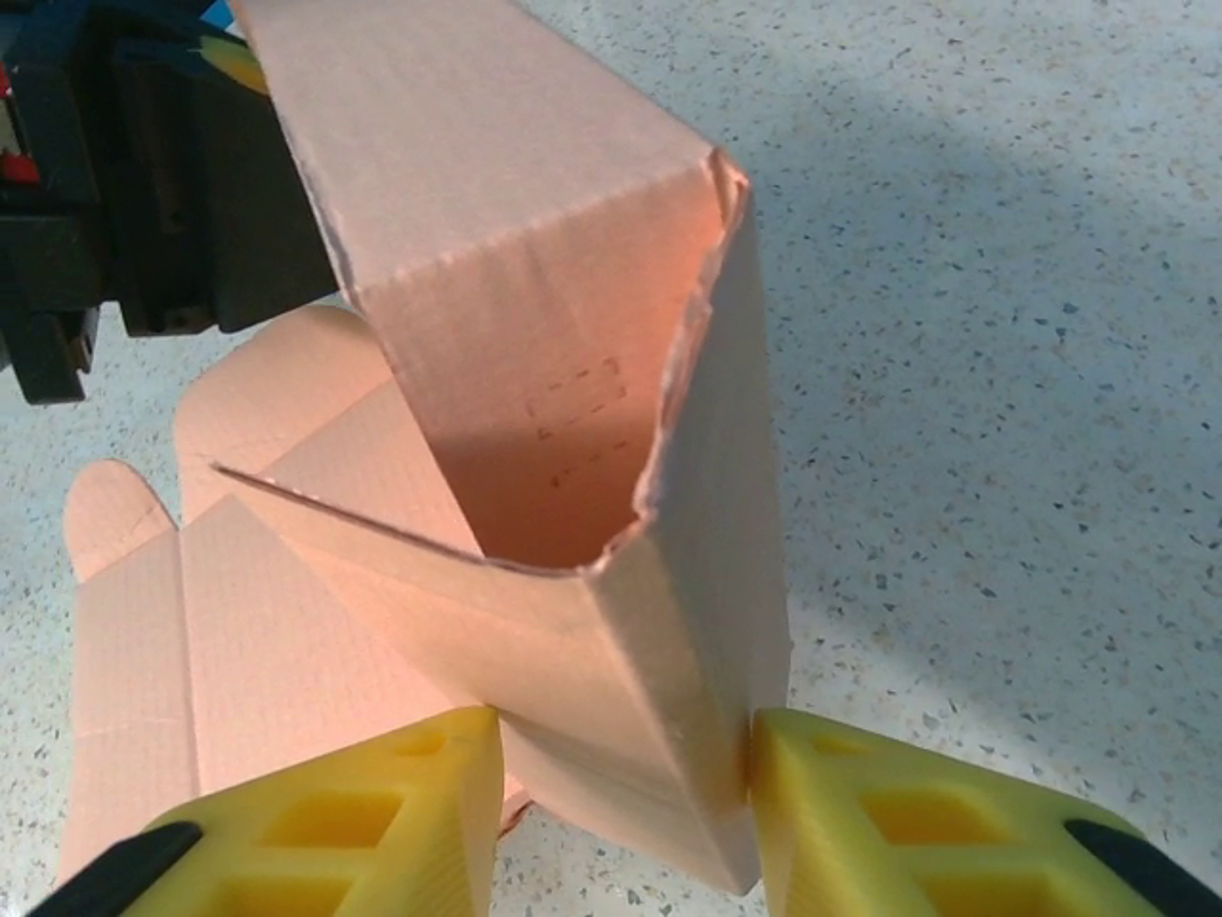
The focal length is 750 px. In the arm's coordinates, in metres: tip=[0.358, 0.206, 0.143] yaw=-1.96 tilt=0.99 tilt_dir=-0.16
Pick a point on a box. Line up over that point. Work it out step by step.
Box: at (554, 306)
Where the gripper would land: (624, 743)
Gap right in the picture ≈ 0.007 m (measured parallel to the ground, though from here the point appears left of the landing spot)
Gap up in the picture ≈ 0.035 m
Picture right, in the arm's axes = (cos(yaw), sin(yaw)) = (cos(-1.96), sin(-1.96)) = (-0.379, -0.925)
Picture up, in the arm's axes = (-sin(yaw), cos(yaw)) = (0.925, -0.379)
Move = gap right × picture right + gap up × picture up = 0.007 × (-0.379, -0.925) + 0.035 × (0.925, -0.379) = (0.030, -0.020) m
Target = tip + move = (0.358, 0.206) + (0.030, -0.020) = (0.388, 0.186) m
Distance to move = √(0.030² + (-0.020)²) = 0.036 m
Lined up before moving (within 0.02 m)? 0.036 ≥ 0.02, so no
